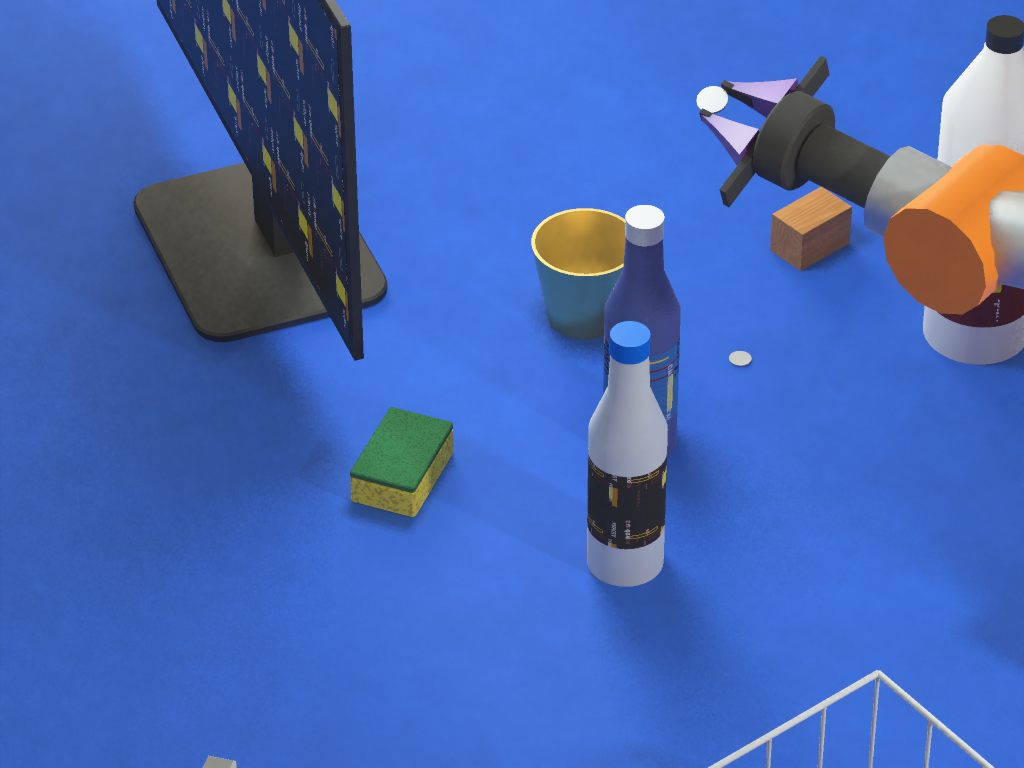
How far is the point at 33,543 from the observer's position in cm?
296.5

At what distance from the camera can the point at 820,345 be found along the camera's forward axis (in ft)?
10.310

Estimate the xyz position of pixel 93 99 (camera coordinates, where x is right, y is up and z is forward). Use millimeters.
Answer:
(-377, 257, 3405)

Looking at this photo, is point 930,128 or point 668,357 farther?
point 930,128

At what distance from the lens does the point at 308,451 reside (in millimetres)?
3045

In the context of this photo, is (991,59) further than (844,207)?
No

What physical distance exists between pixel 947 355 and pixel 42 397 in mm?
748

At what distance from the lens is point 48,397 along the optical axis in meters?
3.097

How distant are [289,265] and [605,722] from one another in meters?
0.589

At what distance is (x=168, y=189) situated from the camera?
3289mm

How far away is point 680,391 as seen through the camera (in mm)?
3099

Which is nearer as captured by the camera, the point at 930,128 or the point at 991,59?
the point at 991,59

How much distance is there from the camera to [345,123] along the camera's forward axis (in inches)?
112.07

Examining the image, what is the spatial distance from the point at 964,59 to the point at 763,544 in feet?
2.225

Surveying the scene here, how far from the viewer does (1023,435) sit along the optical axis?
3.057m

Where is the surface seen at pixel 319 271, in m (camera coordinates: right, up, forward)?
(-0.155, 0.090, 3.036)

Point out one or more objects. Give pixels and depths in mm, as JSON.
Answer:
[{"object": "block", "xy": [810, 228], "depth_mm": 3196}, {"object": "coin", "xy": [712, 99], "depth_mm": 2788}]

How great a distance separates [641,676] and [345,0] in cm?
91.9
